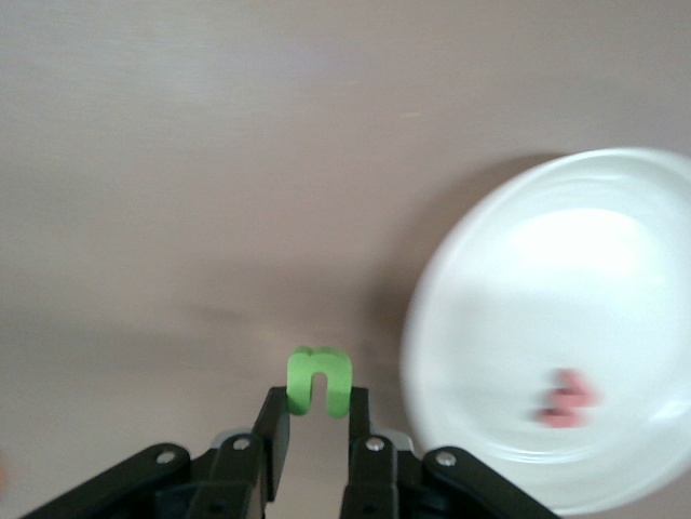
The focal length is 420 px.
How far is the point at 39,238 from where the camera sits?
0.194 meters

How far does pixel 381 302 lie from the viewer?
221 mm

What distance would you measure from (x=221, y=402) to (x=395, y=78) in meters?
0.187

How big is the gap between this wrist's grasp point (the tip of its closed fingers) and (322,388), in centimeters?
5.6

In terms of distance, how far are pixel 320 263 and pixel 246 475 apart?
0.399 feet

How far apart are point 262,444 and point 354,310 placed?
10.8cm

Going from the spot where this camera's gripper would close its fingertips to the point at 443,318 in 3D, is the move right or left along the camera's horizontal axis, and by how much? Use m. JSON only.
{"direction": "right", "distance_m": 0.060}

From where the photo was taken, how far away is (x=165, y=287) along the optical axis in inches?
8.10

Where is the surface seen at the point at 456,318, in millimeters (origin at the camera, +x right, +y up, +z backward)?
(57, -30, -222)

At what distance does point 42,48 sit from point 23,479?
0.691 feet

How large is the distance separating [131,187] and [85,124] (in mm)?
33

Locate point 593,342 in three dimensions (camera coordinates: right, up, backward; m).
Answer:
(0.140, -0.046, -0.238)

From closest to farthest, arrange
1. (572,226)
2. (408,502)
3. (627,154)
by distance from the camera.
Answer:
(408,502), (627,154), (572,226)

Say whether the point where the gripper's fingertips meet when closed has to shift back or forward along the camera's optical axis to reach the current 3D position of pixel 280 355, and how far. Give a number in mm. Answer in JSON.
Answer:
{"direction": "forward", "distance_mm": 56}

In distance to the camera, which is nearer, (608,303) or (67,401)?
(67,401)

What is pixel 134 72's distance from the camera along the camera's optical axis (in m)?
0.187

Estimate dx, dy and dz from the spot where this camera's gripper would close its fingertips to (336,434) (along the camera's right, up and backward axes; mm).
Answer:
(4, -36, -68)

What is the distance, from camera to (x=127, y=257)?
7.91 inches

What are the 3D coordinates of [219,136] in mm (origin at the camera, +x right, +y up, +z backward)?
(-61, 59, -196)

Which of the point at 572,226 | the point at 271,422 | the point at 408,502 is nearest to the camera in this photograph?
the point at 408,502

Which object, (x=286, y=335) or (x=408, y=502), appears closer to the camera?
(x=408, y=502)

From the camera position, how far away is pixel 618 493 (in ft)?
0.789

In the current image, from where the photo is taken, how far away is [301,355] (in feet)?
0.485

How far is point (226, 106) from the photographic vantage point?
0.194m

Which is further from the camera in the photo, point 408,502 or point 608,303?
point 608,303

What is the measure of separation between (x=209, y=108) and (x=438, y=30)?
0.116m

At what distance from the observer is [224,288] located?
210 mm
